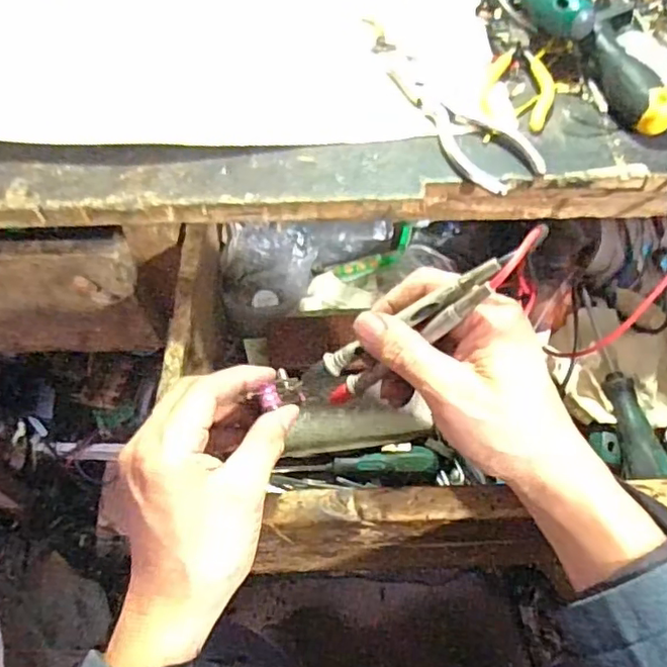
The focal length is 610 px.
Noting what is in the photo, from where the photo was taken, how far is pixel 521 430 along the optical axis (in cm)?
30.0

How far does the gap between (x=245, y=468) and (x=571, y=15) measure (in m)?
0.360

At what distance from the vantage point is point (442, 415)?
0.973 feet

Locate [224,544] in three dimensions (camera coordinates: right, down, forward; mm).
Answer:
(-54, 105, 304)

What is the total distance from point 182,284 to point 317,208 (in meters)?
0.132

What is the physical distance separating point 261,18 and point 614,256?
1.159 ft

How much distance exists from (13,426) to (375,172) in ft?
2.621

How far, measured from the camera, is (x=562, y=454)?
30.3 cm

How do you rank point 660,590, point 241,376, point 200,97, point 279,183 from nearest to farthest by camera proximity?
point 660,590
point 241,376
point 279,183
point 200,97

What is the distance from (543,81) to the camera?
424mm

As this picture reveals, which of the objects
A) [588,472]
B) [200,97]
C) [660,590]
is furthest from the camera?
[200,97]

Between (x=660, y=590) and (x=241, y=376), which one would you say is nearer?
(x=660, y=590)

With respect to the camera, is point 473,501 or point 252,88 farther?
point 252,88

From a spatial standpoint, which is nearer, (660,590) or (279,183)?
(660,590)

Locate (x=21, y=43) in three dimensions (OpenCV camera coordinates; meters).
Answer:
(-0.262, -0.243, 0.513)

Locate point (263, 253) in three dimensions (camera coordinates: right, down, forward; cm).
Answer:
(-5.9, -6.8, 51.5)

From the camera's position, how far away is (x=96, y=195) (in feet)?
1.286

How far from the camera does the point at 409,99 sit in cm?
42.8

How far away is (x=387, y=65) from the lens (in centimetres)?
45.4

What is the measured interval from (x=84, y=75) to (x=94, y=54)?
0.029 m

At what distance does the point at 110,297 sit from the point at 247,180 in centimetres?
18.6

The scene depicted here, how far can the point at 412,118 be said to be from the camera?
419 millimetres

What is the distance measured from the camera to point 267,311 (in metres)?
0.508
